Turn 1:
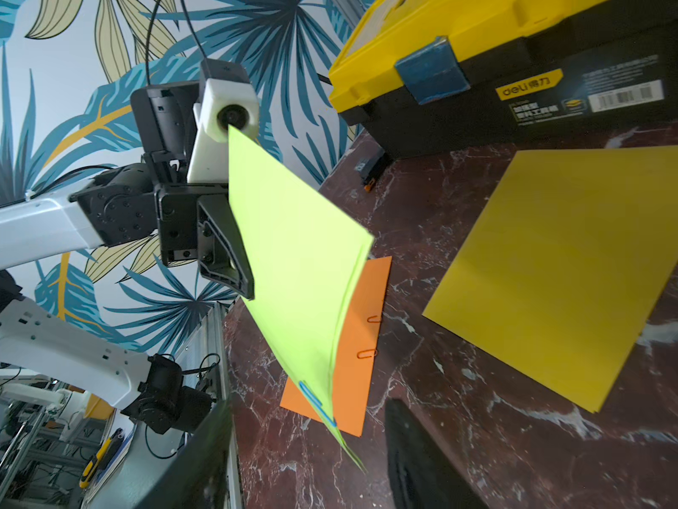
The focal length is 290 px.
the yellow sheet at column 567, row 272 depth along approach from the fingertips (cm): 15
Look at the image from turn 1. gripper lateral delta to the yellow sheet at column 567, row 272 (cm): right by 22
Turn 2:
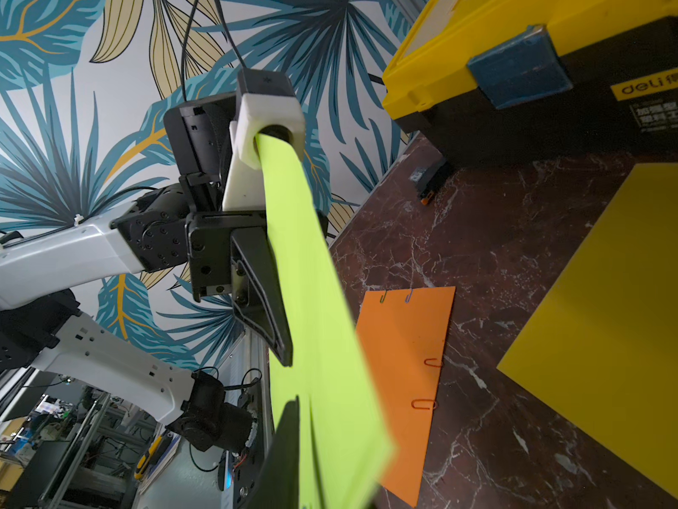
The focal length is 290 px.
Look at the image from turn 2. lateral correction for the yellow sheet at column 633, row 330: right
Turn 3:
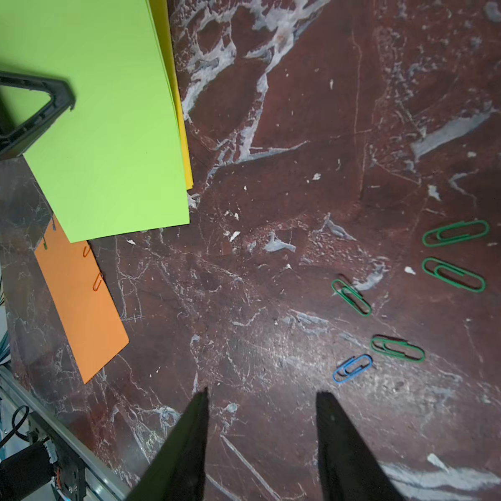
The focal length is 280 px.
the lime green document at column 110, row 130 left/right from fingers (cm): left by 13
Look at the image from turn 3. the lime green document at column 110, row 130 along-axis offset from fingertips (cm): 20
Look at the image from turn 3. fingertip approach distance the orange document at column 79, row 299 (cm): 25
